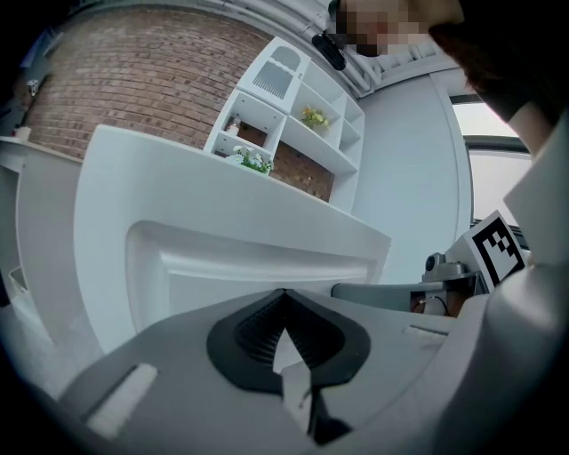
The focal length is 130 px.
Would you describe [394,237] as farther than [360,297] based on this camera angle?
Yes

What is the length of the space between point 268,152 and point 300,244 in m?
0.594

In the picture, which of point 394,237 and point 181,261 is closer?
point 181,261

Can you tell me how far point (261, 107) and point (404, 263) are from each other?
1340 millimetres

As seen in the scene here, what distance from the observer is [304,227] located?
11.3 centimetres

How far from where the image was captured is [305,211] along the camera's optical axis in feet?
0.365

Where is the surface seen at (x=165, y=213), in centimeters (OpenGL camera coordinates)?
(-7.5, 0.7, -6.8)

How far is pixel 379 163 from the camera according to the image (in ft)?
3.455

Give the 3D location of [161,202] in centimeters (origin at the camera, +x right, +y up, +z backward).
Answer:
(-7.7, 1.5, -6.6)

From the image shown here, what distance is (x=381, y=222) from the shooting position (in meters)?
0.969

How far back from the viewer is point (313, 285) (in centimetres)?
12.6

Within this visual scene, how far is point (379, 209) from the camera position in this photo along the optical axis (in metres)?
1.007

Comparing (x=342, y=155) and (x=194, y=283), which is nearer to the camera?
(x=194, y=283)

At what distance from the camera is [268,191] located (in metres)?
0.098

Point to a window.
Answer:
(493, 169)

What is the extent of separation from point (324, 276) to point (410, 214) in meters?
1.131

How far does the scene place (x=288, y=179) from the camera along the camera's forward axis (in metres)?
1.005

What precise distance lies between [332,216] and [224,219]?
0.094 meters
